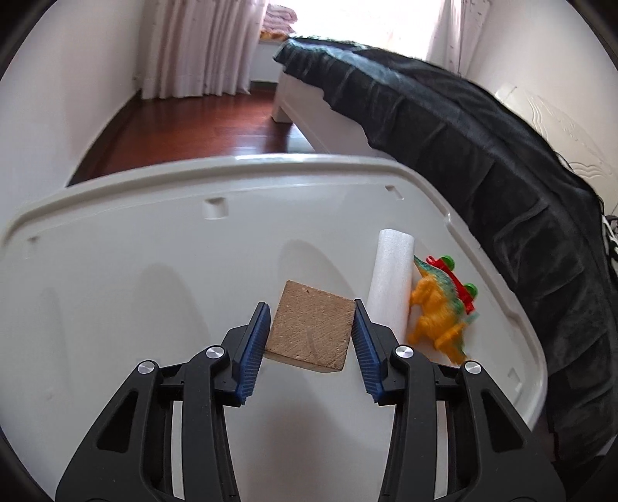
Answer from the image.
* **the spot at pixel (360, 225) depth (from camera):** 24 cm
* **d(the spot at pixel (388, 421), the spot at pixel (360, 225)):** 19 cm
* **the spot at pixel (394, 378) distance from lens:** 7 cm
